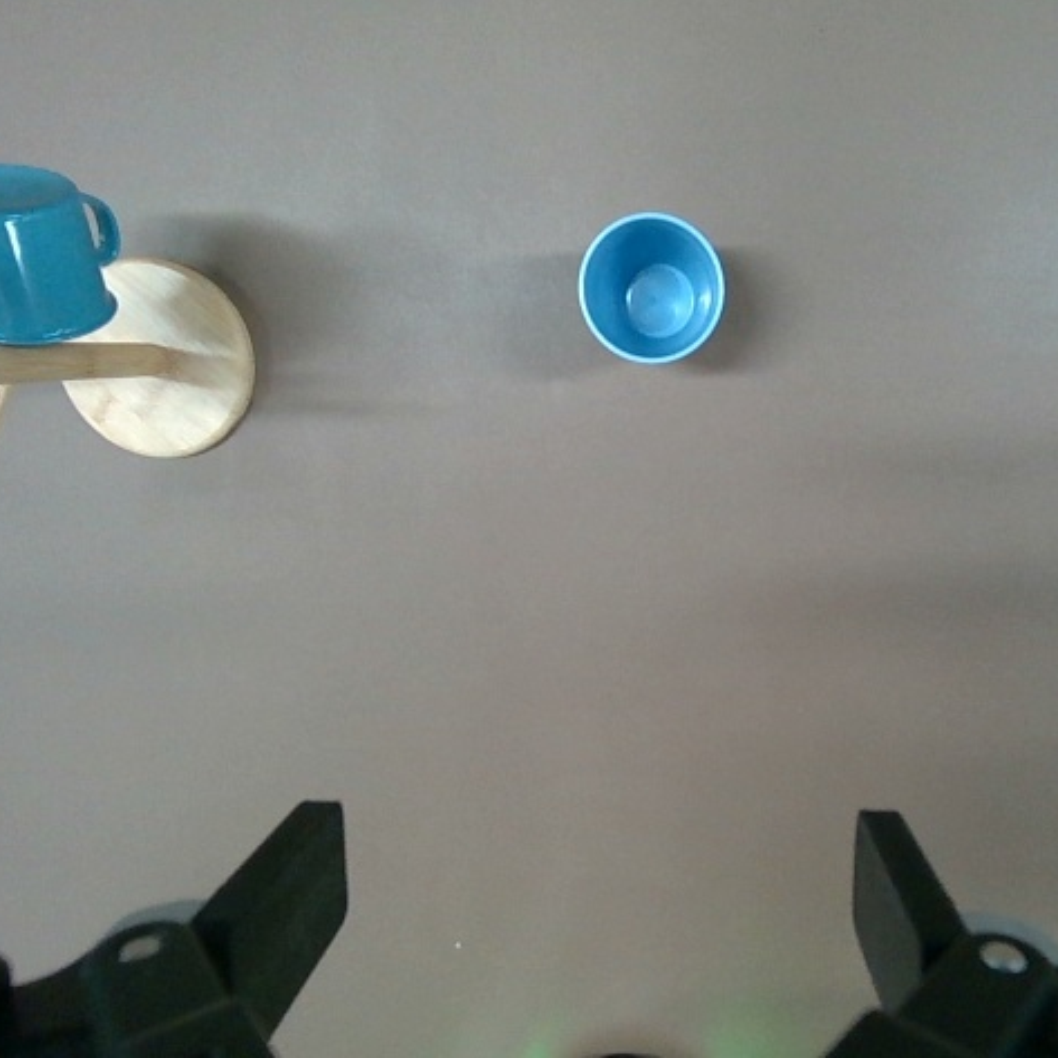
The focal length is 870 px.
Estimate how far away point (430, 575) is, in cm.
61.4
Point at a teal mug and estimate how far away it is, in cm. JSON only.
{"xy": [21, 253], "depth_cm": 42.6}
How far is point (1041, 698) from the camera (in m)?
0.617
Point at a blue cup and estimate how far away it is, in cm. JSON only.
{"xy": [649, 289], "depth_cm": 56.0}
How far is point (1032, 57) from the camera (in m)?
0.530
